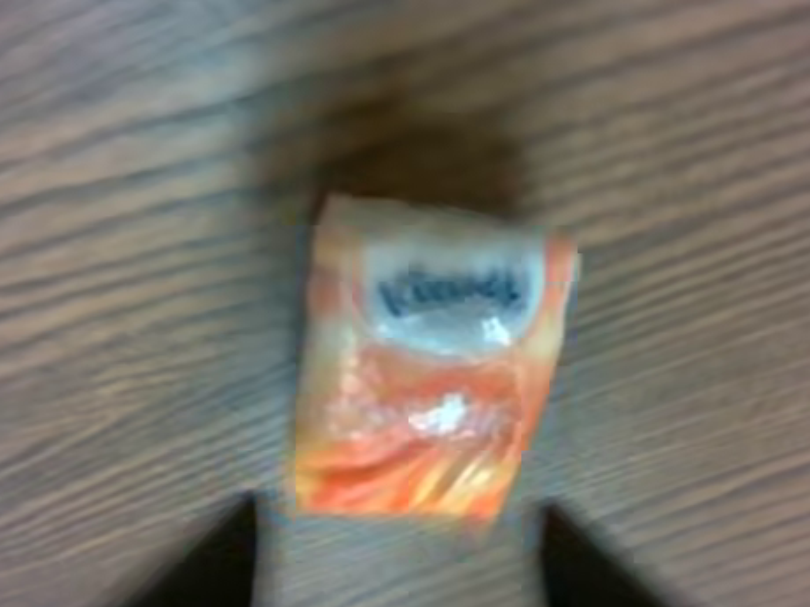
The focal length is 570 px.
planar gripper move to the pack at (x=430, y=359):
0.005m to the right, then 0.021m up
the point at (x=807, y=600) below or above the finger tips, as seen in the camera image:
below
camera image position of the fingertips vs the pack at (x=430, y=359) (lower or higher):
lower
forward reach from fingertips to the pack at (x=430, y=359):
0.018m
